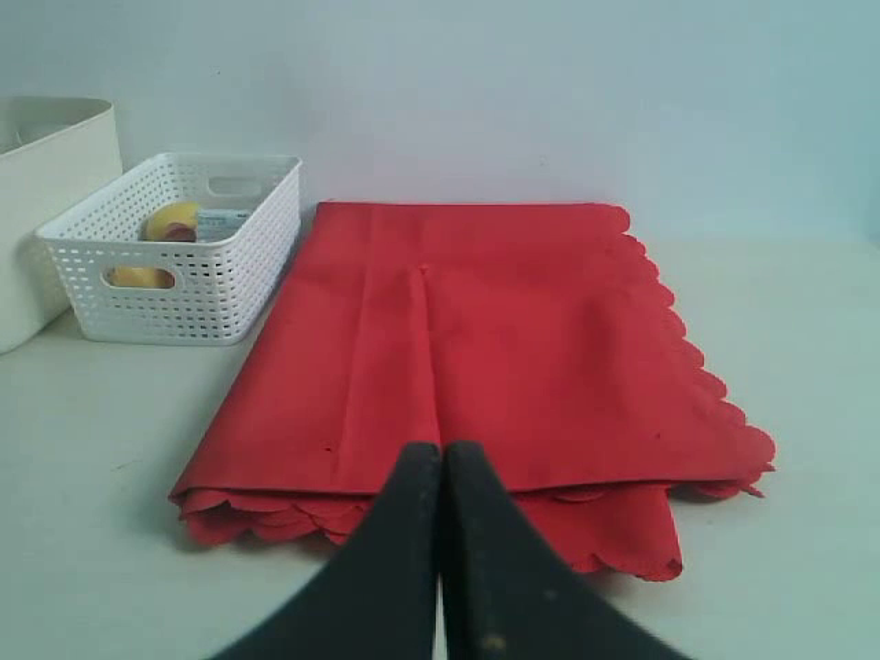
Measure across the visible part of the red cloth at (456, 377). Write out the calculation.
True size ~ 32.1 cm
Edges: (248, 361), (722, 399)
Size in pixels = sqrt((722 - 248)**2 + (399 - 361)**2) = 476 px
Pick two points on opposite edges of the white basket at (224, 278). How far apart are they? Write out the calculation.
True size ~ 19.4 cm
Edges: (50, 249), (289, 249)
Size in pixels = 289 - 50 = 239 px
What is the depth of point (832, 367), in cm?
49.5
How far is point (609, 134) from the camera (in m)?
0.643
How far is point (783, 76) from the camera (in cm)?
61.0
